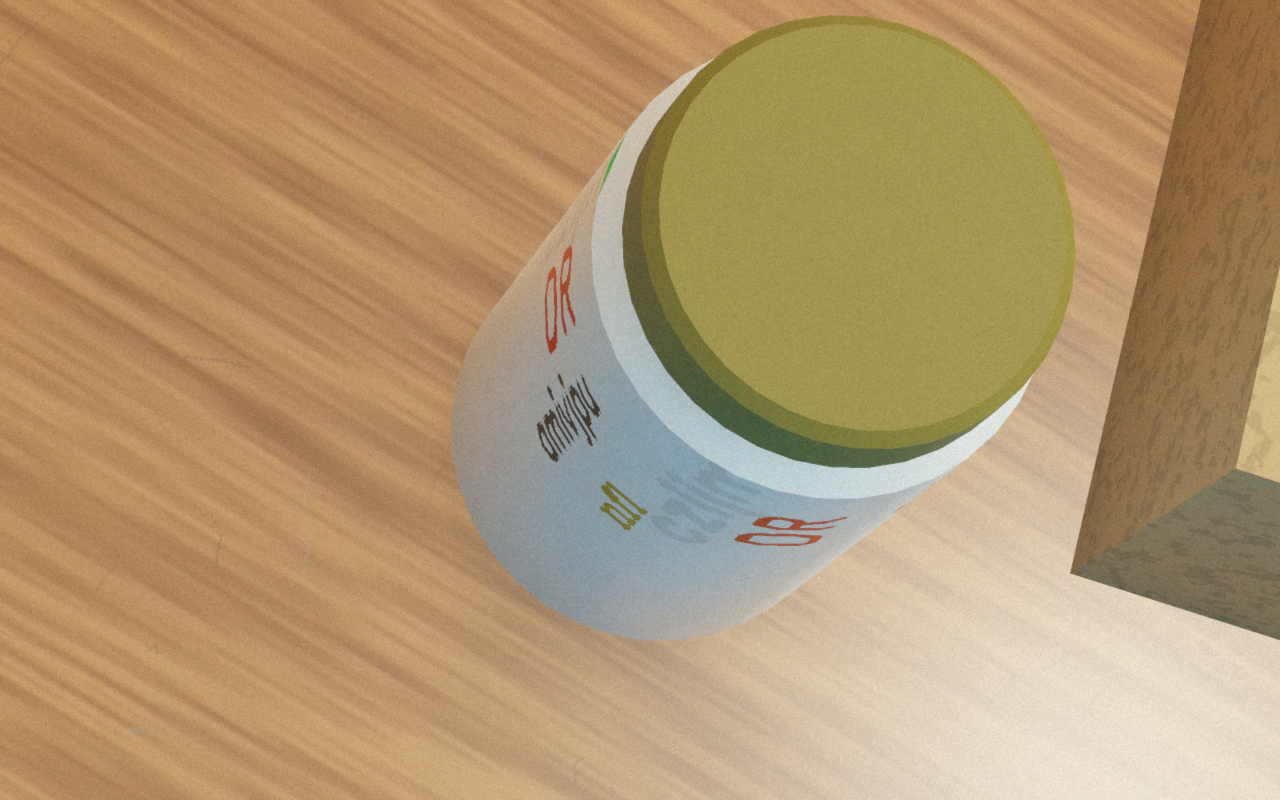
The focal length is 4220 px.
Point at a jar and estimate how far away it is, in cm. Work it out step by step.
Pixel: (763, 327)
Endpoints: (580, 193), (944, 475)
Apparent size = √((944 − 580)² + (475 − 193)²) = 460 px
Real size ≈ 6.5 cm
Distance = focal length × real size / apparent size = 4220 × 6.5 / 460 = 59.6 cm
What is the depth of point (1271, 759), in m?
0.700
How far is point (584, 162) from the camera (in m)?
0.697
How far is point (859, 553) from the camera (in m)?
0.692
